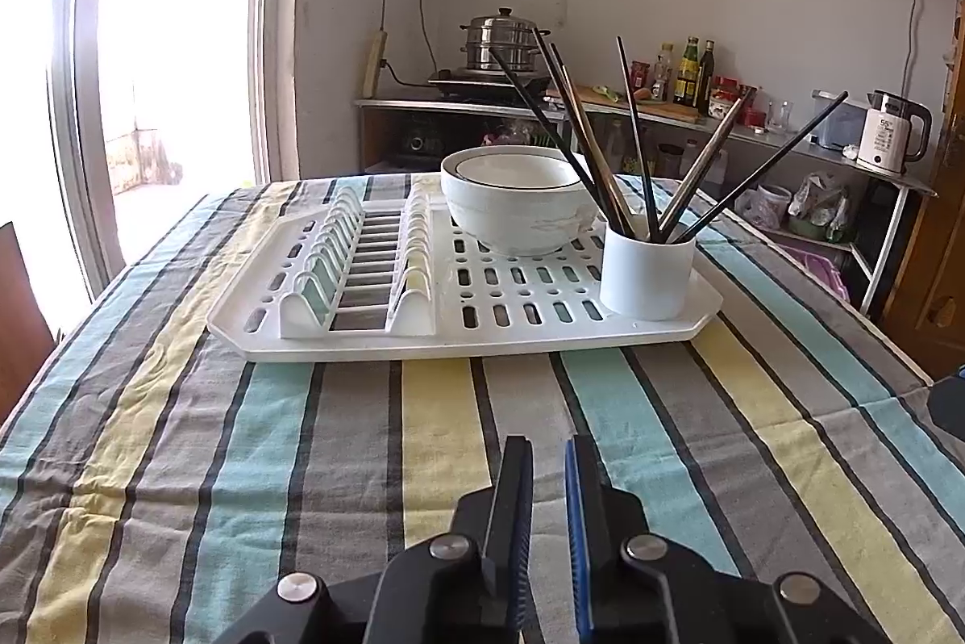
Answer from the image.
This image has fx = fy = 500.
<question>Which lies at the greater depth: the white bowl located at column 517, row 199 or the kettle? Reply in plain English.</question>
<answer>The kettle, it's more distant.</answer>
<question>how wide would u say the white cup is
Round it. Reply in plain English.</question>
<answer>That'd be about 7 centimeters.</answer>
